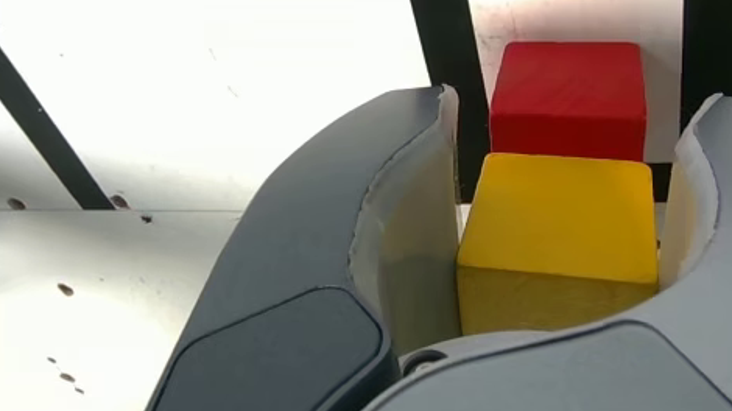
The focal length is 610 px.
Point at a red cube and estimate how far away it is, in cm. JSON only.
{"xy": [569, 97], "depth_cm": 16.2}
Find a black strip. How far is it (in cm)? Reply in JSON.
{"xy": [59, 154], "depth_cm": 26.8}
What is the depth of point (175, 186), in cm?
26.4
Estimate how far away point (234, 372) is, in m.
0.067
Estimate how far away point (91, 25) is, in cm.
21.9
